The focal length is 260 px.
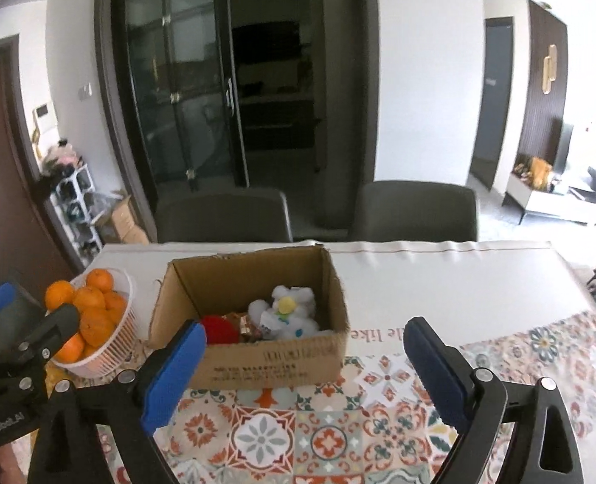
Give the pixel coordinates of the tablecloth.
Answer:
(321, 434)

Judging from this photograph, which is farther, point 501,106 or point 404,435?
point 501,106

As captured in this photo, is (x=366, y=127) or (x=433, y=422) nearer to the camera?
(x=433, y=422)

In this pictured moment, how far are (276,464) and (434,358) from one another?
31.3 cm

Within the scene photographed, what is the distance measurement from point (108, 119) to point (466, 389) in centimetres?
182.7

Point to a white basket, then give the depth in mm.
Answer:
(109,350), 331 mm

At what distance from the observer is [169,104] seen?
4.082 ft

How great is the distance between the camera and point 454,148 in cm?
120.6

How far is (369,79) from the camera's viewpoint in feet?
3.413

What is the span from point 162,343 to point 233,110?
1303 mm

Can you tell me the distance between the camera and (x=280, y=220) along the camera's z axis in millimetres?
617

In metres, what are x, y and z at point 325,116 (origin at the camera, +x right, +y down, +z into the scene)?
(0.157, -0.738, 1.408)

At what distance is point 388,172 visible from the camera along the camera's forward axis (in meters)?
1.336

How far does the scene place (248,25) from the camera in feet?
7.688

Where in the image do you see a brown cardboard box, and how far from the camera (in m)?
(274, 359), 0.276 m

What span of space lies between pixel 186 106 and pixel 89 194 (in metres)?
0.902

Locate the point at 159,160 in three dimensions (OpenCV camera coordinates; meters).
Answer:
(-0.894, -0.527, 1.469)

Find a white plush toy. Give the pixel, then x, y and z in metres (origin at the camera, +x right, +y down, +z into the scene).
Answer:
(286, 316), at (-0.016, 0.101, 0.348)

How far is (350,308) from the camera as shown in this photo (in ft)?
1.517

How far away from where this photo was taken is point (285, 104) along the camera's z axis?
2791mm

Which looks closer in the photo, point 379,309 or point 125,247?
point 379,309

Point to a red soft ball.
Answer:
(218,330)
